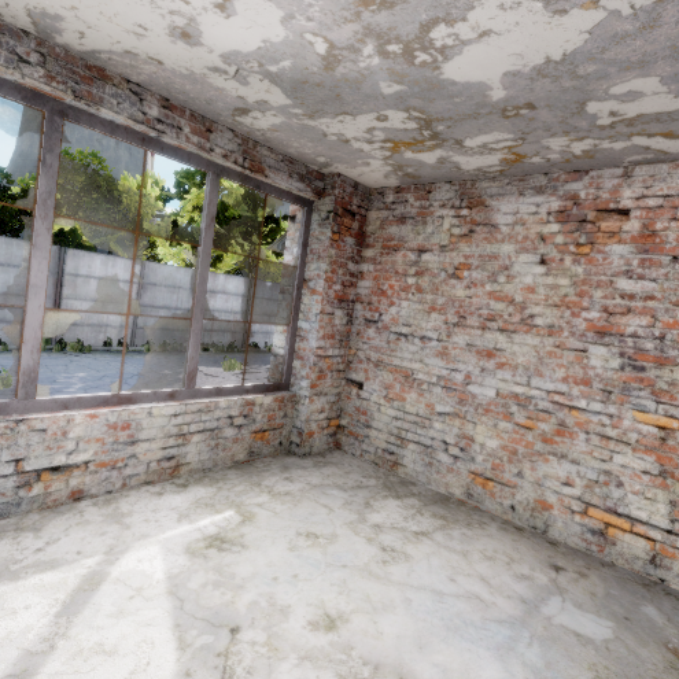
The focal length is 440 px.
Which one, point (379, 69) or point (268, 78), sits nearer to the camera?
point (379, 69)

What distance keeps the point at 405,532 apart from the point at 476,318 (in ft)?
6.85

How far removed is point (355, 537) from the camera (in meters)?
3.45

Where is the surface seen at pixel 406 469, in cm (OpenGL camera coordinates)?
(73, -141, -481)

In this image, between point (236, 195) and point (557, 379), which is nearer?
point (557, 379)

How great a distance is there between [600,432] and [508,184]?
2.38m

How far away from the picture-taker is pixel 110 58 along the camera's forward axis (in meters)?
2.90

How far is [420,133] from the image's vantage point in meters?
3.46

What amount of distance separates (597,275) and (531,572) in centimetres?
242

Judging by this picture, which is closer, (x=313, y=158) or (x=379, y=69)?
(x=379, y=69)

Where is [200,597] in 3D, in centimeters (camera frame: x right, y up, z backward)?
(-80, -147, -255)

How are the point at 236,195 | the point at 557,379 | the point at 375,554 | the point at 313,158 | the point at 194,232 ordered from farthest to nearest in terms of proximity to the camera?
the point at 236,195, the point at 194,232, the point at 313,158, the point at 557,379, the point at 375,554

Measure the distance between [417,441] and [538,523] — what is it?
133 centimetres

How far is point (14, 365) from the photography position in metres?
12.7

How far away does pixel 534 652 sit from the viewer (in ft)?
8.17

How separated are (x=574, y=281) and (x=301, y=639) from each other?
11.1 ft

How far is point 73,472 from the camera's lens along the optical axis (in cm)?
333

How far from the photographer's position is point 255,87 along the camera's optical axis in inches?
120

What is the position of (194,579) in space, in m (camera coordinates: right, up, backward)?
(-0.88, -1.45, -2.70)

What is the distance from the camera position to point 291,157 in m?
4.45

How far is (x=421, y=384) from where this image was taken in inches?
186

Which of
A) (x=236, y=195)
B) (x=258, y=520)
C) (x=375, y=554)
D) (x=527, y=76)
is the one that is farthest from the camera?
(x=236, y=195)

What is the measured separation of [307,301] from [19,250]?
1474 cm
